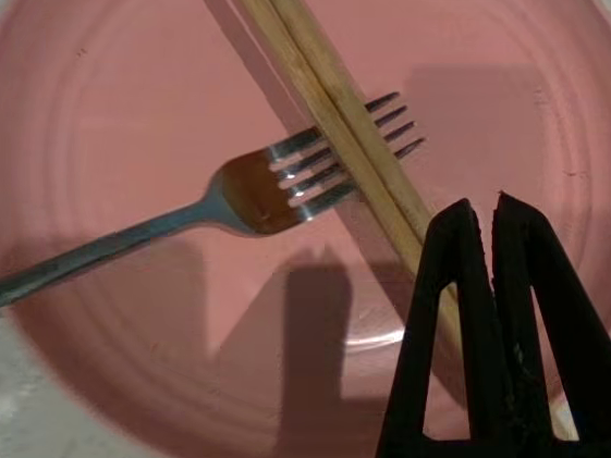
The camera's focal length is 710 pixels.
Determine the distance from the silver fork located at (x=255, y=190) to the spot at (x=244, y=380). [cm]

5.7 cm.

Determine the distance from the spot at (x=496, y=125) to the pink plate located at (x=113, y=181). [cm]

12.5 cm.

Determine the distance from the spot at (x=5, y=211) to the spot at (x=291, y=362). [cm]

9.1 cm.

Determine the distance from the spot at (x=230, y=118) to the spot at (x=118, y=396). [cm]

9.3 cm.

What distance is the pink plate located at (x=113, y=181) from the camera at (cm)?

22.8 cm.

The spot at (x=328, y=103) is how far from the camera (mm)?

209 mm.

